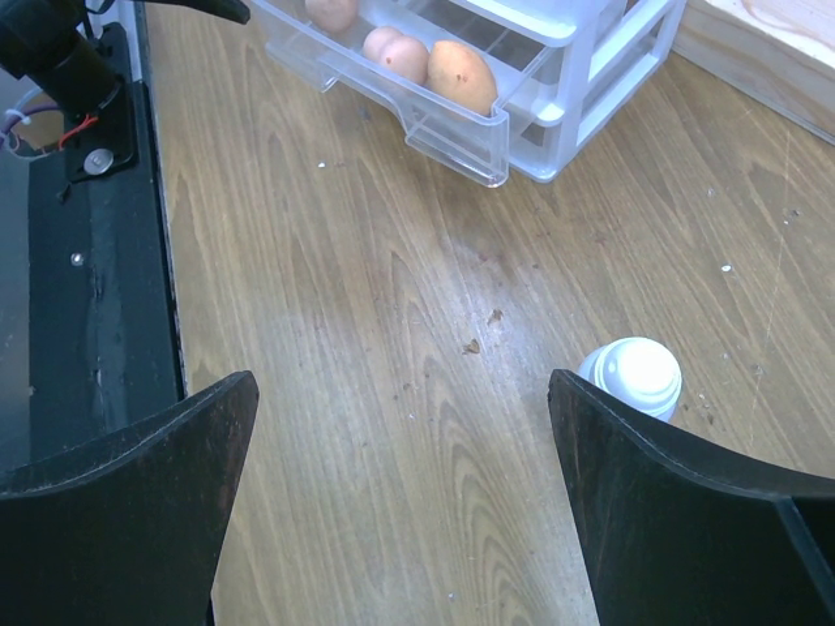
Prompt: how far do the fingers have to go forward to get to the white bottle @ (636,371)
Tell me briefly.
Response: Roughly 2.8 cm.

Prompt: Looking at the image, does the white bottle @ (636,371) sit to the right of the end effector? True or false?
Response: True

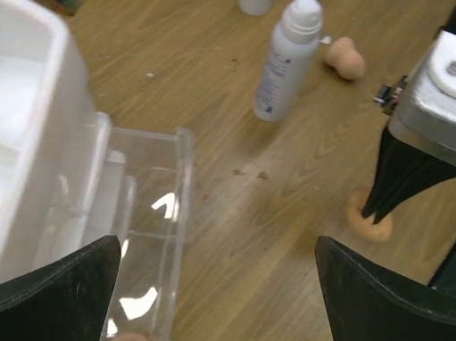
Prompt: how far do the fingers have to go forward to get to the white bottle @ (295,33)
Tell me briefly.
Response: Roughly 22.0 cm.

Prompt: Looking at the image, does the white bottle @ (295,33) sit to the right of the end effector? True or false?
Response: True

